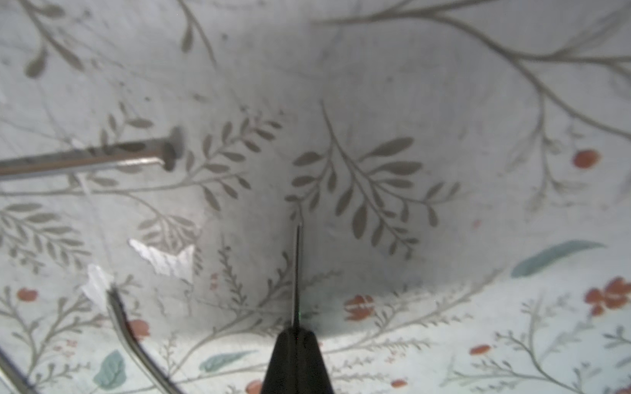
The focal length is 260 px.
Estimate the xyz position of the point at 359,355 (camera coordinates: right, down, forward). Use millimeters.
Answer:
(18, 62, 108)

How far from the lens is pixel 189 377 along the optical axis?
0.335 feet

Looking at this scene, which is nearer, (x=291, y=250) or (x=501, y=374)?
(x=291, y=250)

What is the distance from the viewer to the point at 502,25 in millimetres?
64

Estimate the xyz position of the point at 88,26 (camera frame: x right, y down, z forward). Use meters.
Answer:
(-0.050, -0.035, 0.053)

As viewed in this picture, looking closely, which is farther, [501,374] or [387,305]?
[501,374]

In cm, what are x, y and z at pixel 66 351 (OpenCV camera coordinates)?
(-9.3, 5.4, 8.9)

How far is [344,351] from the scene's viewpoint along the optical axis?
0.347ft

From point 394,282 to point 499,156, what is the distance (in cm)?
4.9

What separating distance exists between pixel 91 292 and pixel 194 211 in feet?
0.15

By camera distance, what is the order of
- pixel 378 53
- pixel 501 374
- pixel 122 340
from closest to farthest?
pixel 378 53 → pixel 122 340 → pixel 501 374

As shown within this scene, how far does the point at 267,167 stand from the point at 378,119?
32mm

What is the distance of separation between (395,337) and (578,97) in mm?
93

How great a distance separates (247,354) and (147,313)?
0.04 meters

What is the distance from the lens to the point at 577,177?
0.278ft

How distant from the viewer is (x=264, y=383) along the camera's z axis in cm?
6.8

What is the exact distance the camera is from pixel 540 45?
67 millimetres

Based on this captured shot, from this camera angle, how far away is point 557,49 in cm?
6.8

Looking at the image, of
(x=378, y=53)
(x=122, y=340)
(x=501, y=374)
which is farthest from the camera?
(x=501, y=374)

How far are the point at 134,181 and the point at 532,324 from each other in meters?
0.15

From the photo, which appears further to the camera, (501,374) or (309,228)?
(501,374)

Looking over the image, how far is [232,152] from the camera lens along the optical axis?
0.223 ft

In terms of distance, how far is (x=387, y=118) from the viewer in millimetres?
70
